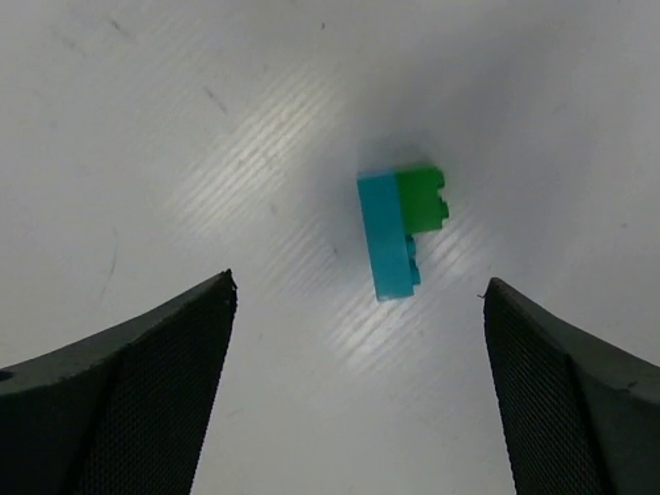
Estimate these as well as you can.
Which way is the green lego at pixel (424, 207) from the gripper, left or right? Answer: right
40 millimetres forward along the gripper axis — would that still leave it short of the green lego at pixel (424, 207)? Answer: yes
I'd like the distance from the camera to the long teal lego at pixel (392, 248). (Unit: mm) Answer: 258 millimetres
Left/right offset of the long teal lego at pixel (392, 248) with respect to the end effector, in mm? Answer: right 13 millimetres
